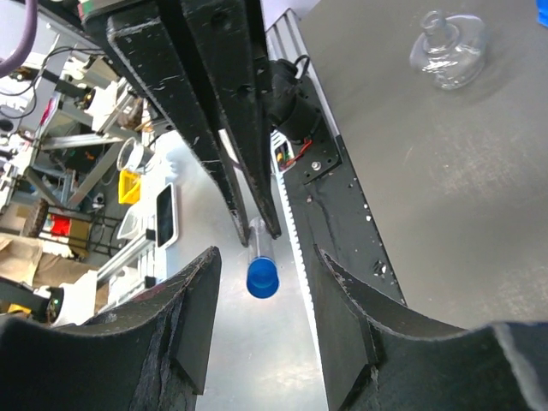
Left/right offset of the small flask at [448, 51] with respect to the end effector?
right by 0.192 m
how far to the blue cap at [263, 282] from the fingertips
~0.019 m
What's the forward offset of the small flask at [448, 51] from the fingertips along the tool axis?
~0.278 m
